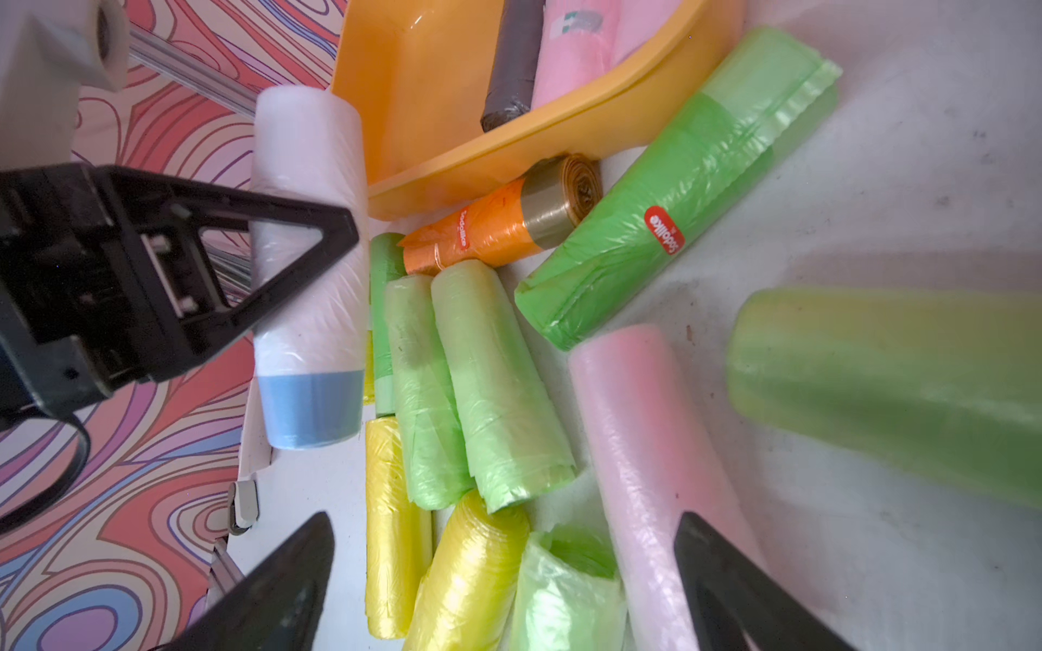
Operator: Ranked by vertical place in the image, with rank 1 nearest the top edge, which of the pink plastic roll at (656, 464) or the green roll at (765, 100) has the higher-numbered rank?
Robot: the pink plastic roll
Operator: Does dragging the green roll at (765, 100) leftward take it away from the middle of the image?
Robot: no
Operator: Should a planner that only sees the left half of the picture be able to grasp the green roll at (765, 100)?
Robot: no
